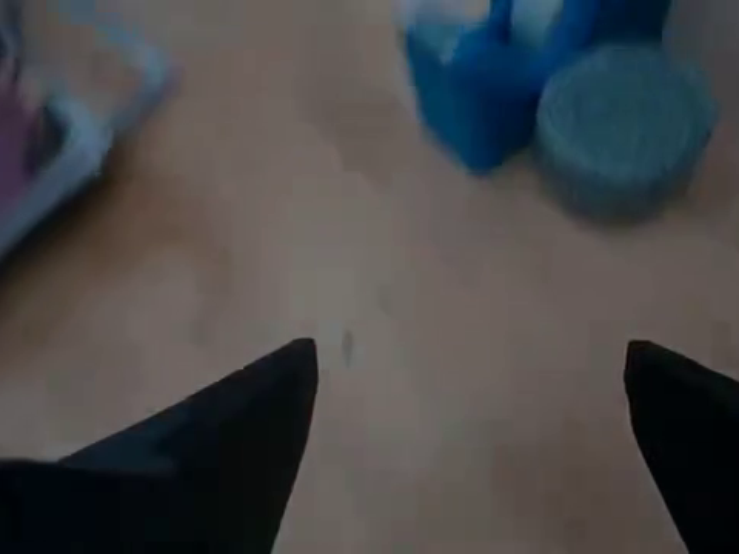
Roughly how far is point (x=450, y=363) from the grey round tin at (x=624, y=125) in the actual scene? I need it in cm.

11.2 cm

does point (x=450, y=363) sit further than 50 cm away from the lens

nope

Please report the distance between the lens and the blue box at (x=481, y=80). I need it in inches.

7.3 in

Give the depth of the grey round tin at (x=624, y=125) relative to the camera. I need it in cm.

17.7 cm

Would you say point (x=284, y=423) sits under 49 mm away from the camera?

nope

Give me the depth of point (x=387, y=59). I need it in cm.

27.2 cm

